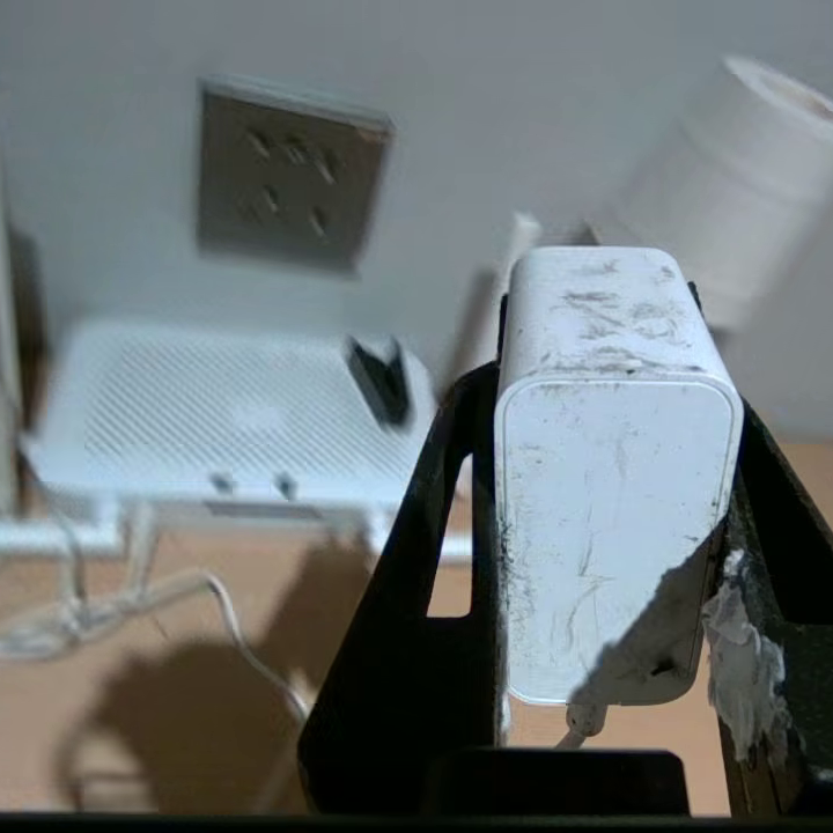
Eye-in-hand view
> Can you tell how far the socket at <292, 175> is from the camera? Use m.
0.368 metres
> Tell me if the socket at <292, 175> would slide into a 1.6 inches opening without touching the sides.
no
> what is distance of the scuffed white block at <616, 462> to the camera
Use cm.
9.4 centimetres
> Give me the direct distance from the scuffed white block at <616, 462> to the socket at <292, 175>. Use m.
0.328 metres
